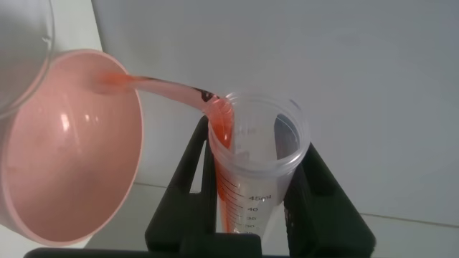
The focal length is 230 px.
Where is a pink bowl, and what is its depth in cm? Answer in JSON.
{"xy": [68, 155], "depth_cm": 21.8}
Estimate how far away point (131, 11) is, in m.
0.257
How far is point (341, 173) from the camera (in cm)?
32.1
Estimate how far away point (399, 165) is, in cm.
30.4
